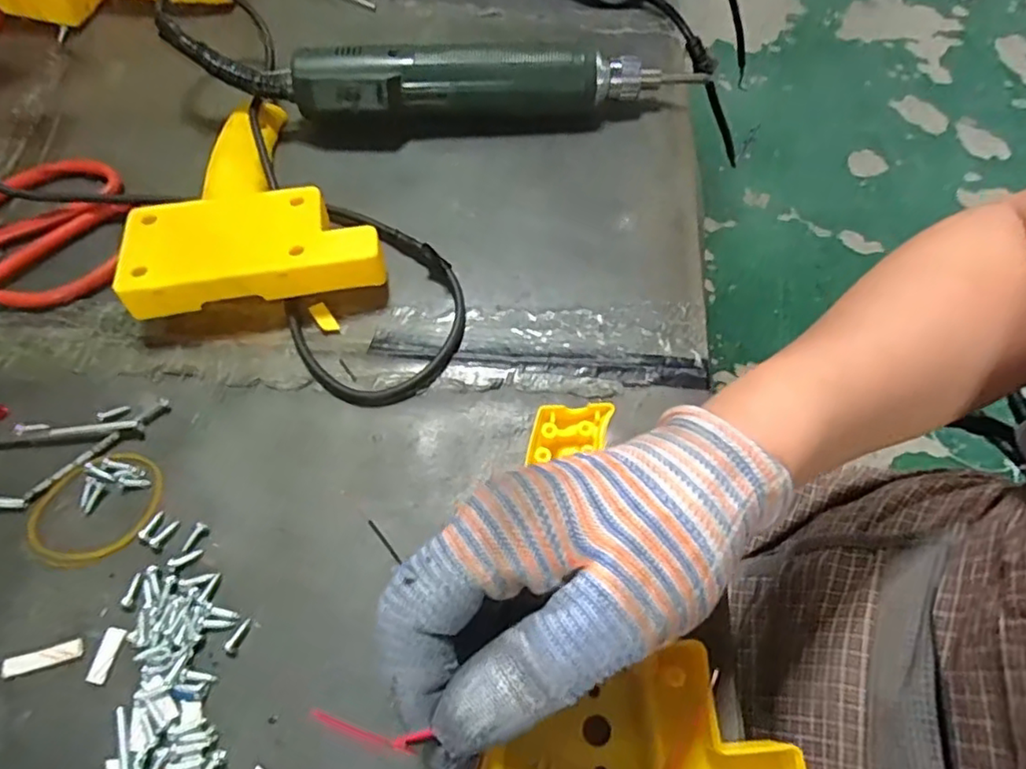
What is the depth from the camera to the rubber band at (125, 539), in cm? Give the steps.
Edges: (27, 544), (163, 476)
Actual size across the line of sight ≈ 6.9 cm
Size in the image = √((163 - 27)² + (544 - 476)²) = 152 px
Focal length ≈ 630 px
Depth = focal length × actual size / size in the image = 630 × 6.9 / 152 = 28.6 cm
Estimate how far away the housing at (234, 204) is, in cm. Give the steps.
Edges: (113, 276), (388, 274)
Actual size across the line of sight ≈ 15.3 cm
Size in the image = √((388 - 113)² + (276 - 274)²) = 275 px
Depth = focal length × actual size / size in the image = 630 × 15.3 / 275 = 35.1 cm
